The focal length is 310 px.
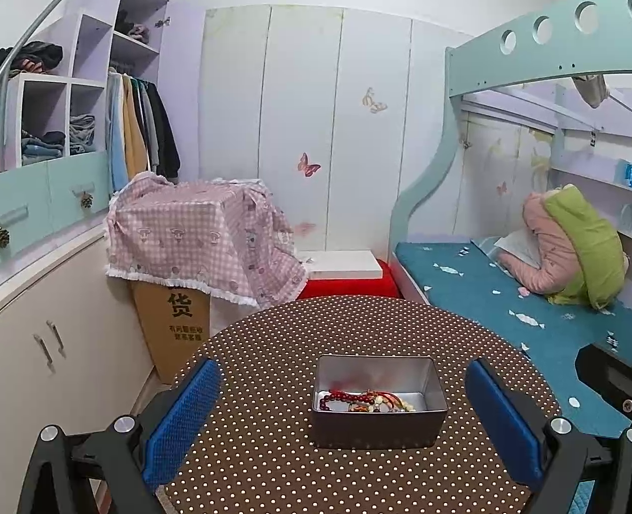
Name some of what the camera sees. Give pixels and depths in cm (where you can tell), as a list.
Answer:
- white cabinet (17, 352)
- pink checked cloth (197, 236): 101.5 cm
- teal mattress (518, 302): 114.7 cm
- brown polka-dot cloth (343, 502): 23.3 cm
- grey metal tin (378, 432): 28.2 cm
- red stool (348, 284): 154.1 cm

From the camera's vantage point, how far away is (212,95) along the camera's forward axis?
4.827 ft

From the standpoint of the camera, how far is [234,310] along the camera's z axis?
42.76 inches

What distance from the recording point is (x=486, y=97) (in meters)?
1.453

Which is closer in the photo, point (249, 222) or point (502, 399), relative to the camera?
point (502, 399)

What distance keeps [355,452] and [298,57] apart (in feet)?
5.703

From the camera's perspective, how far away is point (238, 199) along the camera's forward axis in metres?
1.212

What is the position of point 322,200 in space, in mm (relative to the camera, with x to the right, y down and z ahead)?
(32, -321, 1729)

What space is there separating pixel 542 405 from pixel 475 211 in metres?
1.675

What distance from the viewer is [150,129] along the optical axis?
1.232m

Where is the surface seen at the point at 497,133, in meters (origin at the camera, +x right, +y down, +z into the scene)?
(1.108, -0.792, 1.570)

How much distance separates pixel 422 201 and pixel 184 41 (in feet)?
5.492

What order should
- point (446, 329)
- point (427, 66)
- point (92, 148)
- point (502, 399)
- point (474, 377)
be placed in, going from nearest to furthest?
point (502, 399) → point (474, 377) → point (446, 329) → point (92, 148) → point (427, 66)

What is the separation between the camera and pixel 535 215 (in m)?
1.269

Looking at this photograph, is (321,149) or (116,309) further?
(321,149)

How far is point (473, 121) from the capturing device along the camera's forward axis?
1.553 m

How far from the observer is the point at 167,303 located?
1116mm

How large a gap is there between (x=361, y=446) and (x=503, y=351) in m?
0.319
